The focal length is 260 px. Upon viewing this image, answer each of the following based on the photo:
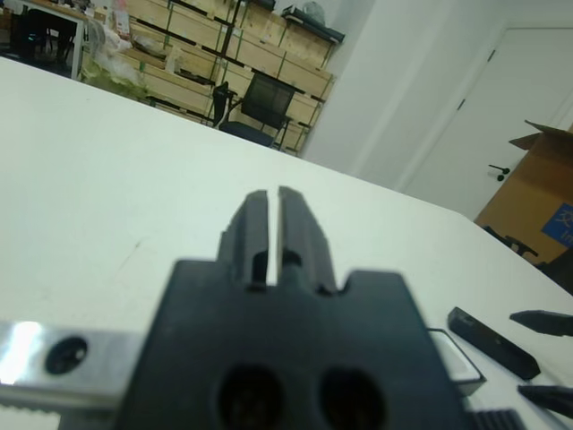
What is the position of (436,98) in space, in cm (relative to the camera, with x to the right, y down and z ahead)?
(162.7, -115.4, 258.5)

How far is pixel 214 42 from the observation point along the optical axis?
8.234 ft

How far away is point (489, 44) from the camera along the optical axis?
238.1 centimetres

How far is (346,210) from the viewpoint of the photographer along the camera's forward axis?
473mm

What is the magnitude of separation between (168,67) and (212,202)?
2.583 metres

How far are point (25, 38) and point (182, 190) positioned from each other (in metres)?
3.714

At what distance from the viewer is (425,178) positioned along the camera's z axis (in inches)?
106.22

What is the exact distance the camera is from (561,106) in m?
1.702

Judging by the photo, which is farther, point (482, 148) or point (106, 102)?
point (482, 148)

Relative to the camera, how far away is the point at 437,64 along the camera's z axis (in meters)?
2.451

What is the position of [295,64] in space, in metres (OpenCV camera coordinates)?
(0.232, -1.454, 2.535)

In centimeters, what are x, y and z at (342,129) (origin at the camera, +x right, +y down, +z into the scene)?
(72.8, -88.3, 268.2)

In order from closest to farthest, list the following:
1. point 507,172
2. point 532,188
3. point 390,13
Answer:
1. point 532,188
2. point 507,172
3. point 390,13

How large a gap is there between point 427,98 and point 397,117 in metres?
0.315

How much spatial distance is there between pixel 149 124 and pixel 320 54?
2740 mm

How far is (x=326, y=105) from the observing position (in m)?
2.586

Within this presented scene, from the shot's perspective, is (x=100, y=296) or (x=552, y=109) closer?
(x=100, y=296)

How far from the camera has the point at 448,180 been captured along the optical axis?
7.971 feet

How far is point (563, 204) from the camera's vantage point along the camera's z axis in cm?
141.9

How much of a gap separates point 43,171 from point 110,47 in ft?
8.138

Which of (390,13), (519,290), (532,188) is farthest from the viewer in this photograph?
(390,13)

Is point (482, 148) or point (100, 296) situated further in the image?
point (482, 148)

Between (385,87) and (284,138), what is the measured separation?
1.069 metres
